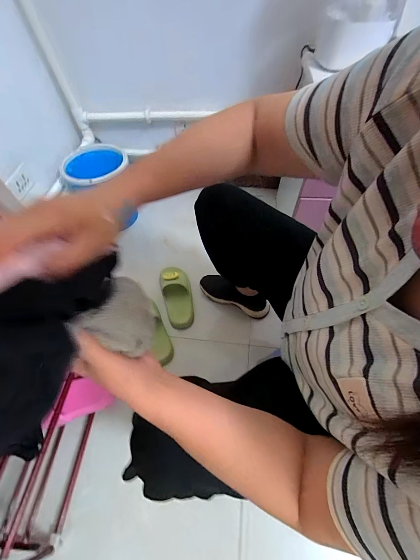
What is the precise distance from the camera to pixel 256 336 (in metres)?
0.850

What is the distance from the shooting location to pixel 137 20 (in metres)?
0.718

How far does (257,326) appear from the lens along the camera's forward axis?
34.05 inches

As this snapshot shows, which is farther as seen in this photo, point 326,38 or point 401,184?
point 326,38

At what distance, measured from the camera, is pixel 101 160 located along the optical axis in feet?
3.356

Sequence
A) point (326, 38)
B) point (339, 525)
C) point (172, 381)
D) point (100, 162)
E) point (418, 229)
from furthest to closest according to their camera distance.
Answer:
point (100, 162), point (326, 38), point (172, 381), point (339, 525), point (418, 229)

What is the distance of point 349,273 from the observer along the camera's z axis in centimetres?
24.3

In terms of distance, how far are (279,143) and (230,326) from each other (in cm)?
64.1

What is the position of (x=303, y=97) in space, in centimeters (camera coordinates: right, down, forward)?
(9.5, -18.4, 27.1)

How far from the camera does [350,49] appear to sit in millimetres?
692

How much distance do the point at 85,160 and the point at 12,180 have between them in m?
0.260

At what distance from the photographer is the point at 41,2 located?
2.601 ft

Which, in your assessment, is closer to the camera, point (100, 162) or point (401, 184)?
point (401, 184)

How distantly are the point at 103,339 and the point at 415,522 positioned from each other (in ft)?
0.817

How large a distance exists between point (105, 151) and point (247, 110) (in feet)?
2.957

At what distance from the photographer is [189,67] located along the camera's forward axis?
0.874 meters

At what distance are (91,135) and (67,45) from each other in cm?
30.9

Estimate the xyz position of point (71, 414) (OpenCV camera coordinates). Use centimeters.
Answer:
(-26.5, 25.7, 51.1)

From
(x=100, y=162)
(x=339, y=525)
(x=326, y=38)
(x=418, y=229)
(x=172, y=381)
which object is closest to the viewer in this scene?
(x=418, y=229)

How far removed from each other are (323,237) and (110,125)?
3.570ft

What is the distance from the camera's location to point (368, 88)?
21.8cm

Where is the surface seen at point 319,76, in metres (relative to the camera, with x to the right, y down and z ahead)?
(0.292, -0.546, 0.717)
